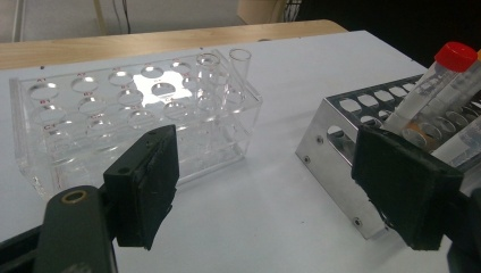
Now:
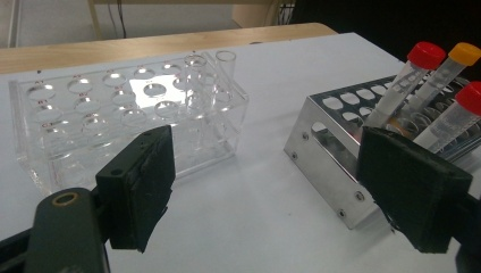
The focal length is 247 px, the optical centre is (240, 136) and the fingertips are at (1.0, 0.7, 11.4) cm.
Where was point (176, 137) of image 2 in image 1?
[184, 139]
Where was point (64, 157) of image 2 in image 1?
[67, 162]
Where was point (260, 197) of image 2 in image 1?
[271, 203]
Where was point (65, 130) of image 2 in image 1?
[68, 132]
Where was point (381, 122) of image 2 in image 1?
[401, 126]
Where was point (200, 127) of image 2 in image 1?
[209, 130]
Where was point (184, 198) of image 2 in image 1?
[192, 203]
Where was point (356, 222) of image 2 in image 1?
[374, 232]
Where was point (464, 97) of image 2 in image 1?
out of view
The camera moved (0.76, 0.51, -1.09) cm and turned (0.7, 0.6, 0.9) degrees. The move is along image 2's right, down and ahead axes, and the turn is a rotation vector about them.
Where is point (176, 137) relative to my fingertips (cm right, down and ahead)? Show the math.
Same point in image 1: (184, 139)
Lens distortion: small
Without the rotation = (184, 139) rotated by (-0.7, -0.6, -0.9) degrees = (181, 143)
Parallax in y = 143 − 137 = 6 px, too small to triangulate
Estimated depth ≈ 19.2 cm
Right of the camera = (x − centre x) × depth / focal length = (176 − 240) × 19.2 / 247 = -5.0 cm
Down from the camera = (y − centre y) × depth / focal length = (137 − 136) × 19.2 / 247 = 0.1 cm
From the fingertips = (right, down, depth) − fingertips = (-5.0, 0.1, 19.2) − (1.0, 0.7, 11.4) = (-6.0, -0.6, 7.8) cm
Between the fingers? no
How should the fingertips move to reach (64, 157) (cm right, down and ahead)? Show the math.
Same point in image 1: (67, 162)
Lens distortion: small
Without the rotation = (67, 162) rotated by (-0.7, -0.6, -0.9) degrees = (63, 168)
Parallax in y = 168 − 157 = 11 px
Pixels from centre = 168 − 136 = 32 px
Depth = (focal length × move down − pixels from centre × move ahead) / parallax = (247 × 0.51 − 32 × (-1.09)) / 11 = (125.97 − (-34.88)) / 11 = 160.85 / 11 = 14.6 cm
Right of the camera = (x − centre x) × depth / focal length = (64 − 240) × 14.6 / 247 = -10.4 cm
Down from the camera = (y − centre y) × depth / focal length = (157 − 136) × 14.6 / 247 = 1.2 cm
From the fingertips = (right, down, depth) − fingertips = (-10.4, 1.2, 14.6) − (1.0, 0.7, 11.4) = (-11.4, 0.5, 3.2) cm
Between the fingers? no
